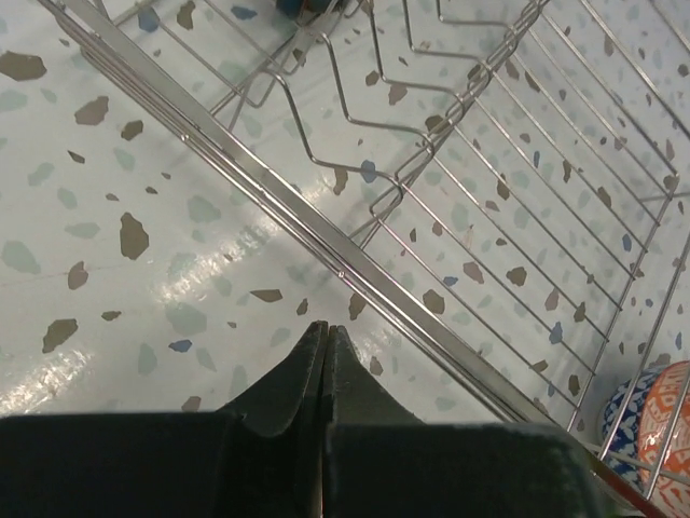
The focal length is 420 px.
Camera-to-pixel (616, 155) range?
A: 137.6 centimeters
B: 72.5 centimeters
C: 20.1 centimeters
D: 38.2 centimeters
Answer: D
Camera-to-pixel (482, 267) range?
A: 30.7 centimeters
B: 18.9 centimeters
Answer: A
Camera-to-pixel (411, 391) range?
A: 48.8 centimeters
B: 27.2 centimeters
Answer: B
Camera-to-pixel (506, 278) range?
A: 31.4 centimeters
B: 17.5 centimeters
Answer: A
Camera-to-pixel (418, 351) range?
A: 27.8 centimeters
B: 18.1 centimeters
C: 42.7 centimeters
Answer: A
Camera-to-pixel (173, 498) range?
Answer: 3.0 centimeters
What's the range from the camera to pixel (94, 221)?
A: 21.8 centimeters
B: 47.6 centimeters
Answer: A
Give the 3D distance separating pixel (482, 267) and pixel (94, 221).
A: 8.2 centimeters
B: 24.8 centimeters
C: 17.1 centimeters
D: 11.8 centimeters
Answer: B
